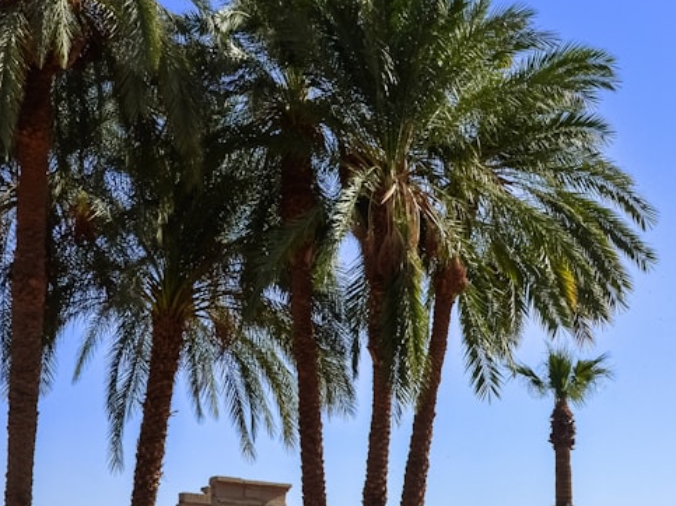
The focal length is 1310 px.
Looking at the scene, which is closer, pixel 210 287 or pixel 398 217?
pixel 398 217

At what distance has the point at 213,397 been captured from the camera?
20.6 meters

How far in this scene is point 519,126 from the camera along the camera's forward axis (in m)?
17.3

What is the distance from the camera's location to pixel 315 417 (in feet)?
55.4

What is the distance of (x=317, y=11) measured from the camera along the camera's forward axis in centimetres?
1681

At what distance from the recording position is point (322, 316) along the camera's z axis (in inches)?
770

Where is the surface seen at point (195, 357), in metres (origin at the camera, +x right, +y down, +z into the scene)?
(-2.24, 1.63, 20.37)

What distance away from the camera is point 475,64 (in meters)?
16.6

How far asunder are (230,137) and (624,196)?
5.55 m

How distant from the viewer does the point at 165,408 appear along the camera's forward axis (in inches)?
711

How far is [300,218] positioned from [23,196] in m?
3.59

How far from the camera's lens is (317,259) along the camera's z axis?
15.7 metres

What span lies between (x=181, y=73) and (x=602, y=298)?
6.78 m

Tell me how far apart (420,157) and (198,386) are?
5.67m

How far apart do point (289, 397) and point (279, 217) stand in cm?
355

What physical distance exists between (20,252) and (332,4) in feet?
16.5

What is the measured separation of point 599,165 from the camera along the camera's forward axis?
60.5 feet

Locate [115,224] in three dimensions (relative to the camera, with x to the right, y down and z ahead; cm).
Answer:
(-315, -41, 1840)

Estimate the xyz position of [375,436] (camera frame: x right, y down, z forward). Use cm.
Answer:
(48, 232, 1655)
